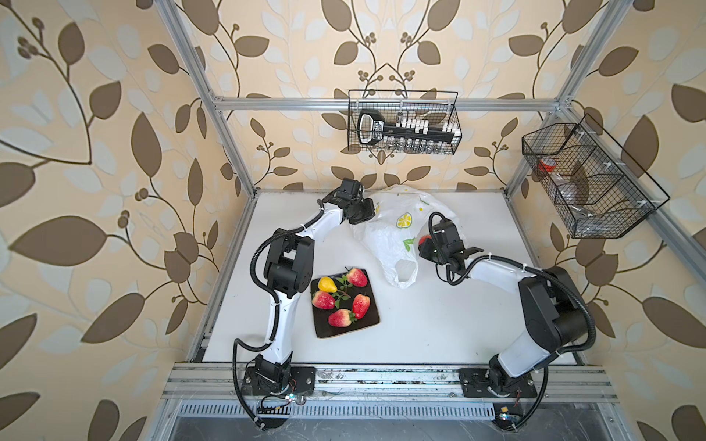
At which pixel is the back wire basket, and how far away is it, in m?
(382, 127), 0.852 m
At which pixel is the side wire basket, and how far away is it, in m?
(599, 192), 0.739 m
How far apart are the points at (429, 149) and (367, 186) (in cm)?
42.0
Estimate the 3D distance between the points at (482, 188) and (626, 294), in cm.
65.3
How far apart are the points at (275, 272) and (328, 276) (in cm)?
36.1
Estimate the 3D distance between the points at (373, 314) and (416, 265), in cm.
20.8
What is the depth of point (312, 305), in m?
0.874
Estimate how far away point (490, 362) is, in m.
0.691
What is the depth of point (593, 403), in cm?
73.1
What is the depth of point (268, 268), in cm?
59.5
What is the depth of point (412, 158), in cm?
113.3
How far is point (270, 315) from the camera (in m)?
0.623
